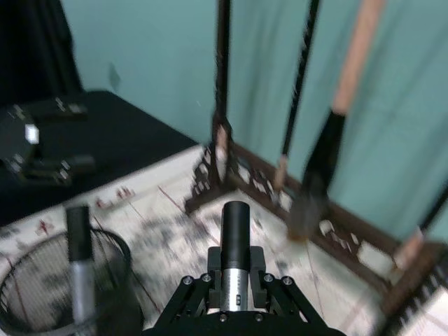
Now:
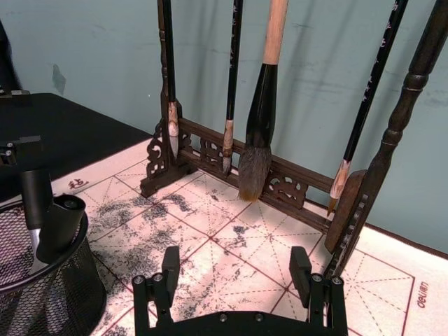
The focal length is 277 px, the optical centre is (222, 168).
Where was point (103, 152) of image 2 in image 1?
[151, 160]
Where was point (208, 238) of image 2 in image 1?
hidden
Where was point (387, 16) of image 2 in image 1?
out of view
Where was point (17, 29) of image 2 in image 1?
[81, 28]
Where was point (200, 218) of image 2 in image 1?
hidden
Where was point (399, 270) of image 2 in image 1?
out of view
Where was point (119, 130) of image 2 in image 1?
[167, 136]
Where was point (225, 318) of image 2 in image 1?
on the gripper
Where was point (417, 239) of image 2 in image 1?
out of view
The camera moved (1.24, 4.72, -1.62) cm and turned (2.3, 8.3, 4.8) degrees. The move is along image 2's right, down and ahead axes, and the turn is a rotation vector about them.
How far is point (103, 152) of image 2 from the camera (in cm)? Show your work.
In image 1: (151, 160)
Lens distortion: small
Without the rotation = (151, 160) rotated by (-2.3, -8.3, -4.8) degrees = (106, 179)
Shift in y = 179 - 152 = 27 px
Pixels from centre = 179 - 168 = 11 px
Depth = (focal length * move down - pixels from centre * move ahead) / shift = (277 * 4.72 - 11 * (-1.62)) / 27 = (1307.44 - (-17.82)) / 27 = 1325.26 / 27 = 49.1 cm
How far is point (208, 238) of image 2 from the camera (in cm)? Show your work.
In image 1: hidden, so can't triangulate
Depth: about 33.0 cm
